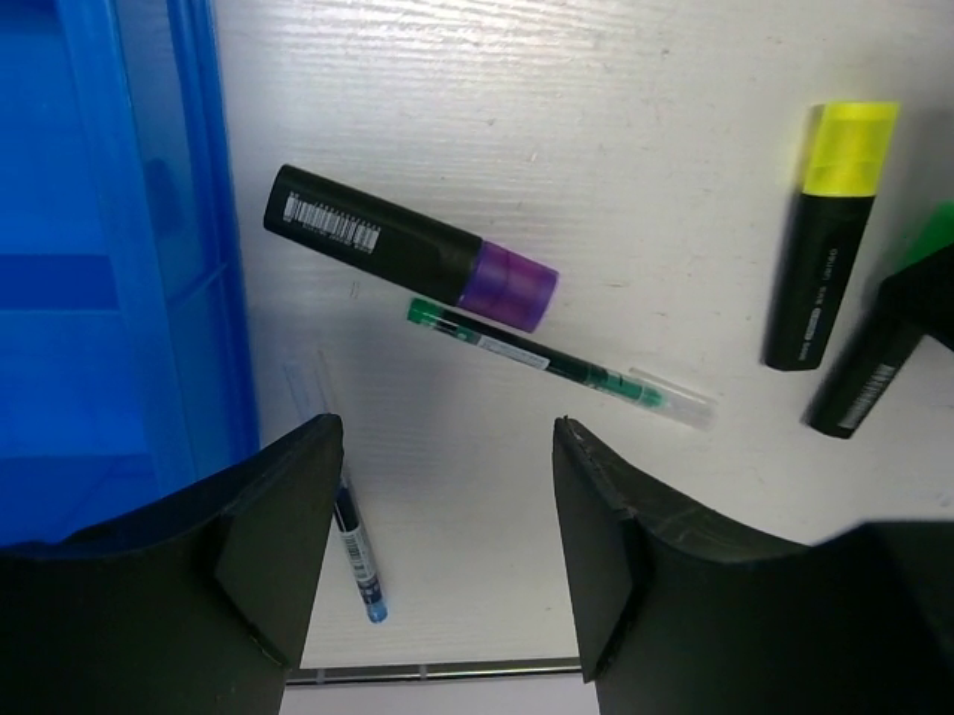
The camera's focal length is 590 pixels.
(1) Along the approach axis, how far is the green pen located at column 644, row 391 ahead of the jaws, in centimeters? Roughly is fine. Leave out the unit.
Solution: 7
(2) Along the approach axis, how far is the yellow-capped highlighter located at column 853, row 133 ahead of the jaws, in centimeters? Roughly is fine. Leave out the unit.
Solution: 11
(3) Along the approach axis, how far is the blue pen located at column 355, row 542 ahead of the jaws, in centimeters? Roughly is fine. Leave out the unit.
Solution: 2
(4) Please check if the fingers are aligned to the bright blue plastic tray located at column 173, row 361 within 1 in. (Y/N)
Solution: N
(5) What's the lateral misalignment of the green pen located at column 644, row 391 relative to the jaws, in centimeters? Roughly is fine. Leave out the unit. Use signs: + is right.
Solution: 8
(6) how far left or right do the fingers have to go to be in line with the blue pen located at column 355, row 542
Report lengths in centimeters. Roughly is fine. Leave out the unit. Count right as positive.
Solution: -4
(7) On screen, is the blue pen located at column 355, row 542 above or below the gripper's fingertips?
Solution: below
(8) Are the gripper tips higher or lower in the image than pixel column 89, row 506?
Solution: higher
